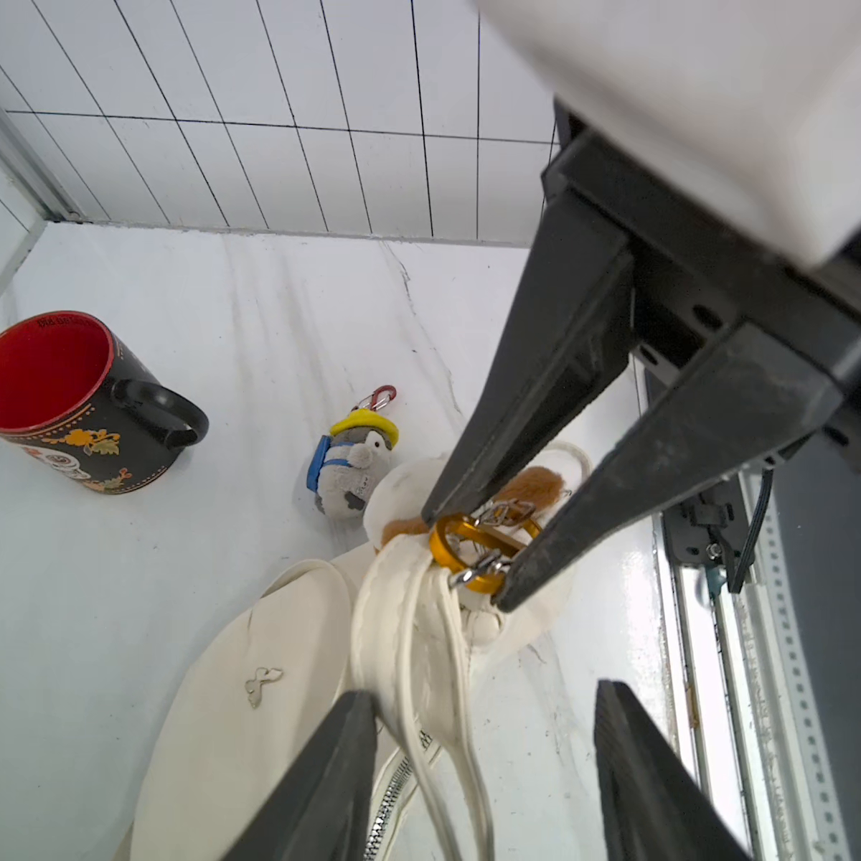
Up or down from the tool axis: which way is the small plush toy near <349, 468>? down
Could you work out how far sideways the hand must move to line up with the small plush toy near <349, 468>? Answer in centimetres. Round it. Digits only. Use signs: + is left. +9
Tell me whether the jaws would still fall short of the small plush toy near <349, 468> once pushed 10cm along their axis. Yes.
